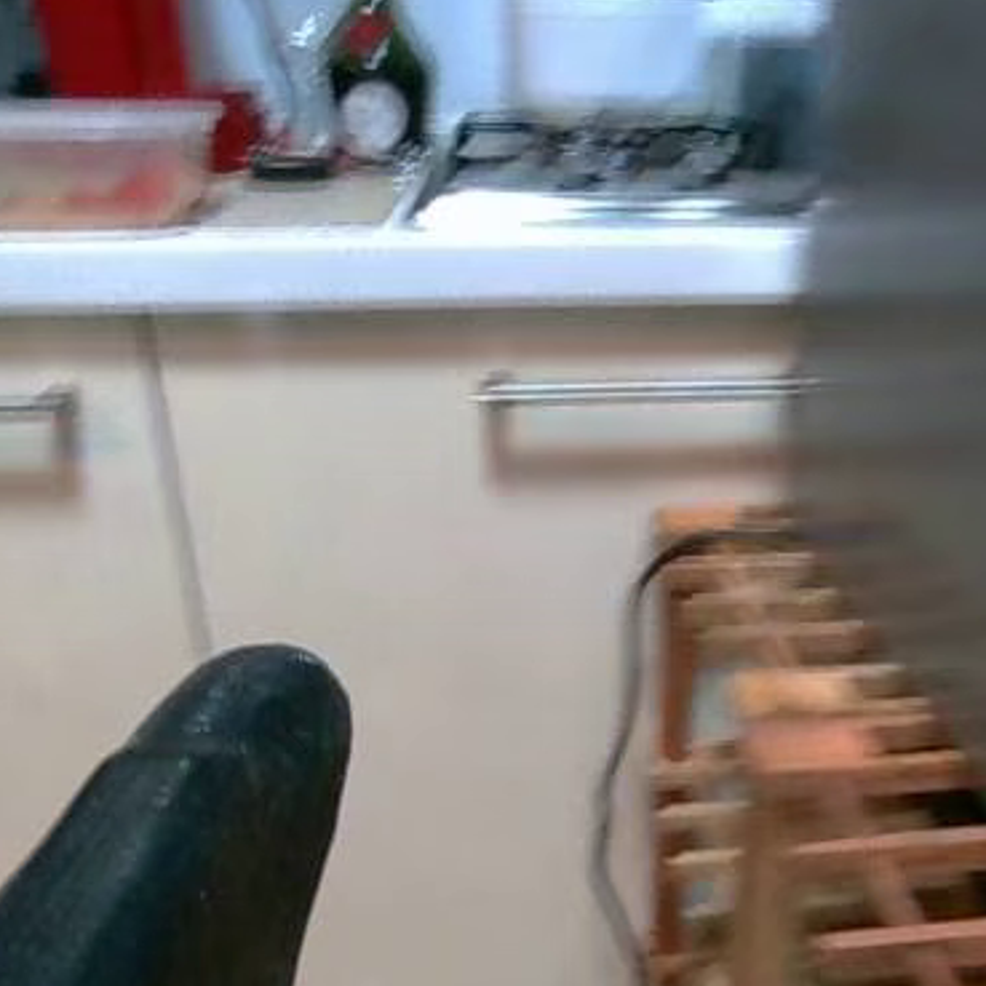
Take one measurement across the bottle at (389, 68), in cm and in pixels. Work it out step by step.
Physical size ≈ 8.5 cm
Edge pixels: (330, 83), (423, 60)
Size in pixels = √((423 - 330)² + (83 - 60)²) = 96 px
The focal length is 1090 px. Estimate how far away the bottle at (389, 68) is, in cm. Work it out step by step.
Distance = focal length · physical size / size in pixels = 1090 · 8.5 / 96 = 96.5 cm
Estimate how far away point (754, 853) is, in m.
0.48
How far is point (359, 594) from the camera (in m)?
0.71
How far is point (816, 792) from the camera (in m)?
0.45
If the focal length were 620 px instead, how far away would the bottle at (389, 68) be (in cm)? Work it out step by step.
Distance = focal length · physical size / size in pixels = 620 · 8.5 / 96 = 54.9 cm
